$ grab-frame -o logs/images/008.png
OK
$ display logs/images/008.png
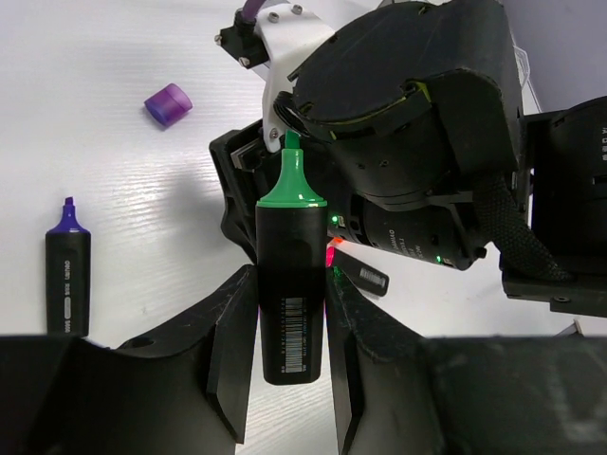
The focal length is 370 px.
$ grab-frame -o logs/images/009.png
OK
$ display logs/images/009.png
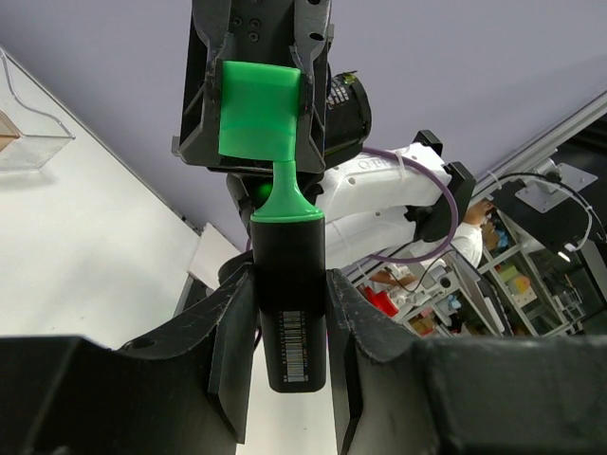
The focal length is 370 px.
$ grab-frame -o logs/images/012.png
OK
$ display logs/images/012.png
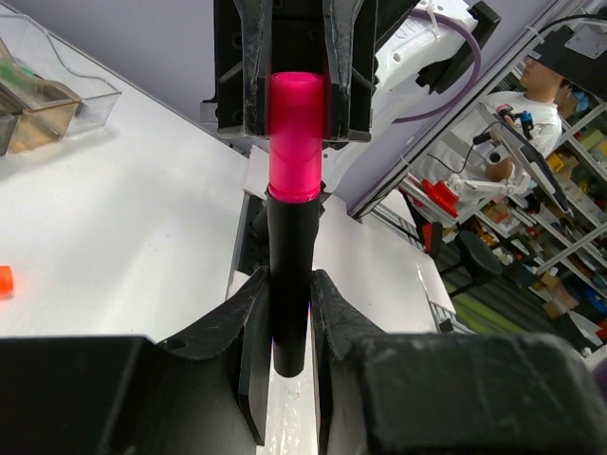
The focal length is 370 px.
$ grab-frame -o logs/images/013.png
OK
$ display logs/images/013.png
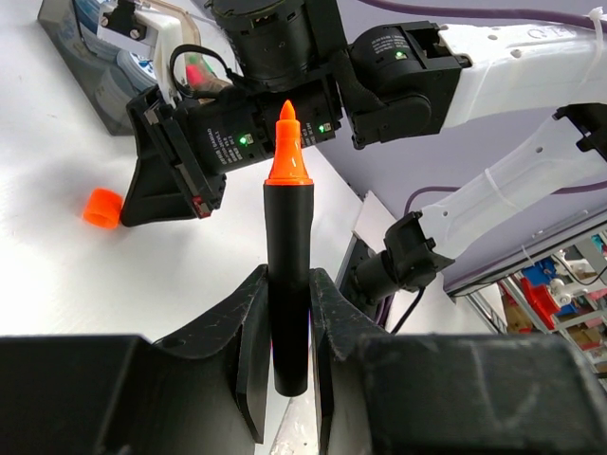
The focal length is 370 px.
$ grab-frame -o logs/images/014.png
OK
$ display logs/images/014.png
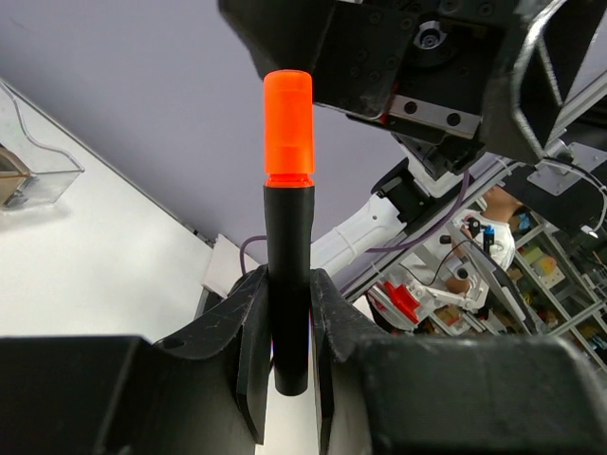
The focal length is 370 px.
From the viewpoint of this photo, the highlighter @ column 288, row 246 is 119 mm away.
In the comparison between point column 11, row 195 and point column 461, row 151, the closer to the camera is point column 461, row 151.
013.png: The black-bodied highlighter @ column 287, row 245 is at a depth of 119 mm.
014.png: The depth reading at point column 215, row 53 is 628 mm.
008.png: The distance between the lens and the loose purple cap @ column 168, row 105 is 310 mm.
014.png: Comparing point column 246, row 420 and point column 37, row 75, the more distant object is point column 37, row 75.
